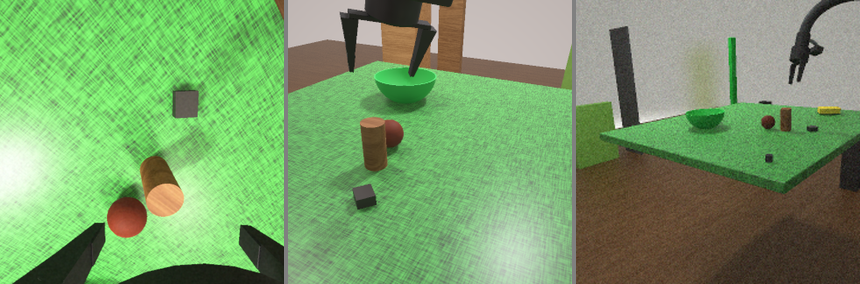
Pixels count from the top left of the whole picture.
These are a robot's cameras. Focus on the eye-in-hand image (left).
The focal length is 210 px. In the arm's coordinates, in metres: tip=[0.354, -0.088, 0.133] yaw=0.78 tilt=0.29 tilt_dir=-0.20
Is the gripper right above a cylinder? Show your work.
Cylinder: at (160, 187)
Where the gripper would land: (144, 146)
Offset right in the picture ≈ 0.009 m
Offset up in the picture ≈ -0.018 m
Picture right, in the arm's axes = (cos(yaw), sin(yaw)) = (cos(0.78), sin(0.78)) = (0.711, 0.703)
Picture up, in the arm's axes = (-sin(yaw), cos(yaw)) = (-0.703, 0.711)
Move = offset right * picture right + offset up * picture up = 0.009 * (0.711, 0.703) + (-0.018) * (-0.703, 0.711) = (0.019, -0.006) m
Goal = tip + move = (0.354, -0.088) + (0.019, -0.006) = (0.373, -0.094) m
Distance to move = sqrt(0.019^2 + (-0.006)^2) = 0.01992 m
Lined up (within 0.02 m)? 0.01992 < 0.02, so yes
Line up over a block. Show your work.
Block: at (185, 103)
Where the gripper would land: (144, 146)
Offset right in the picture ≈ 0.050 m
Offset up in the picture ≈ 0.059 m
Picture right, in the arm's axes = (cos(yaw), sin(yaw)) = (cos(0.78), sin(0.78)) = (0.711, 0.703)
Picture up, in the arm's axes = (-sin(yaw), cos(yaw)) = (-0.703, 0.711)
Move = offset right * picture right + offset up * picture up = 0.050 * (0.711, 0.703) + 0.059 * (-0.703, 0.711) = (-0.006, 0.077) m
Goal = tip + move = (0.354, -0.088) + (-0.006, 0.077) = (0.348, -0.011) m
Distance to move = sqrt((-0.006)^2 + 0.077^2) = 0.077 m
Lined up to begin with (within 0.02 m)? 0.077 >= 0.02, so no
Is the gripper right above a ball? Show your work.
Ball: at (127, 217)
Where the gripper would land: (144, 146)
Offset right in the picture ≈ -0.027 m
Offset up in the picture ≈ -0.079 m
Picture right, in the arm's axes = (cos(yaw), sin(yaw)) = (cos(0.78), sin(0.78)) = (0.711, 0.703)
Picture up, in the arm's axes = (-sin(yaw), cos(yaw)) = (-0.703, 0.711)
Move = offset right * picture right + offset up * picture up = -0.027 * (0.711, 0.703) + (-0.079) * (-0.703, 0.711) = (0.036, -0.075) m
Goal = tip + move = (0.354, -0.088) + (0.036, -0.075) = (0.390, -0.163) m
Distance to move = sqrt(0.036^2 + (-0.075)^2) = 0.083 m
Lined up (within 0.02 m)? 0.083 >= 0.02, so no
